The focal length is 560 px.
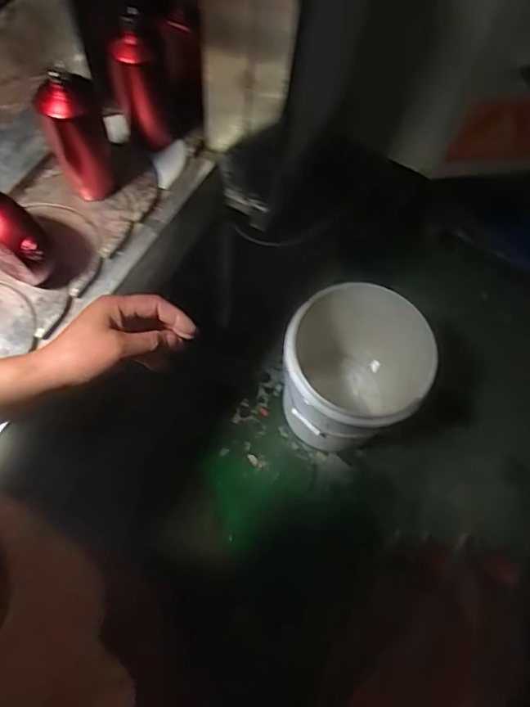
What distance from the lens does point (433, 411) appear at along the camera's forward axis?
4.884 feet

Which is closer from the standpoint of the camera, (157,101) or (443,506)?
(157,101)

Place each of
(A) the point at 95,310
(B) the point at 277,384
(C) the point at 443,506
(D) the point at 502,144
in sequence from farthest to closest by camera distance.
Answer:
(B) the point at 277,384
(C) the point at 443,506
(D) the point at 502,144
(A) the point at 95,310

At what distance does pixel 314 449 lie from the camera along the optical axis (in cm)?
138.4

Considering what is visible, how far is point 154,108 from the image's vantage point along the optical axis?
0.858 m

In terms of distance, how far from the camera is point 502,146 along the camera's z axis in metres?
0.933

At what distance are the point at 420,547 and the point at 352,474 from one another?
0.375 metres

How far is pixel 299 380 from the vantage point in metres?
1.101

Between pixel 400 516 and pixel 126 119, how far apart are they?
99.9 centimetres

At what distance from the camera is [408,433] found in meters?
1.462

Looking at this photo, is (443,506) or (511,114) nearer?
(511,114)

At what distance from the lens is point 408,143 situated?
100.3 centimetres

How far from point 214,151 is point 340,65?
26.9cm

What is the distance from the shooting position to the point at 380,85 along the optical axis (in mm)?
939

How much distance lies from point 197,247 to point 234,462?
0.532 meters

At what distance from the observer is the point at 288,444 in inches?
54.55

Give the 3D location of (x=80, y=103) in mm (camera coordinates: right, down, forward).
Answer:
(-229, -310, 694)

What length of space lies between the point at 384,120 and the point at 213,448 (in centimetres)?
86.1

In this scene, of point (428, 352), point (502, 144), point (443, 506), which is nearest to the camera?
point (502, 144)

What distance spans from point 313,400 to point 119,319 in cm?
66.9

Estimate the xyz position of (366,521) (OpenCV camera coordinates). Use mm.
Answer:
(234, 386, 1283)

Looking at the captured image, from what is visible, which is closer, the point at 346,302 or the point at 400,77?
the point at 400,77

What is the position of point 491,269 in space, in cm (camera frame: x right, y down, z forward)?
(61.0, -22.6, 150.8)
